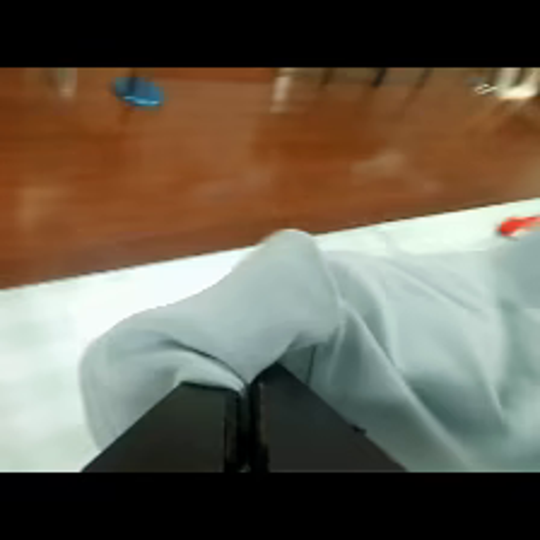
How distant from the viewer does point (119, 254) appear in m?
0.870

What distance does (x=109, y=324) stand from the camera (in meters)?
0.769

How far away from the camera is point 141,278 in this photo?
33.26 inches

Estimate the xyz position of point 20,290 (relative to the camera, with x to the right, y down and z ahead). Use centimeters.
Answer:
(-30.3, 1.4, 75.9)

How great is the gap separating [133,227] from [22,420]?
38.1cm

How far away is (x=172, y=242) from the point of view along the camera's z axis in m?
0.936

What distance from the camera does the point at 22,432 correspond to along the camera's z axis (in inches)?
24.82

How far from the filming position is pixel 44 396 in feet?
2.185

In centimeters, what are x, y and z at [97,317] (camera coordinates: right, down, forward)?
(-20.4, 5.0, 76.9)

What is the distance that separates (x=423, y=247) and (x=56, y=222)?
0.700 meters

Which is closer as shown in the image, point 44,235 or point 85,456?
point 85,456

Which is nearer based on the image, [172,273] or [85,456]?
[85,456]

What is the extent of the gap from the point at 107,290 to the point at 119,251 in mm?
88

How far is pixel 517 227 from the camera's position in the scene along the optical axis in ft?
4.333

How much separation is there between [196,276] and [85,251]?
6.58 inches

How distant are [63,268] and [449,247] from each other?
77.4cm

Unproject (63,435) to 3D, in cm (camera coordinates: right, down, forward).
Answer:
(-20.9, 17.3, 64.4)

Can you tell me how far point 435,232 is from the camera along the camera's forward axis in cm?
121.7

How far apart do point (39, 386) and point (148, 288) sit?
0.722 ft

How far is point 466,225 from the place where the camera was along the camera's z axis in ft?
4.211
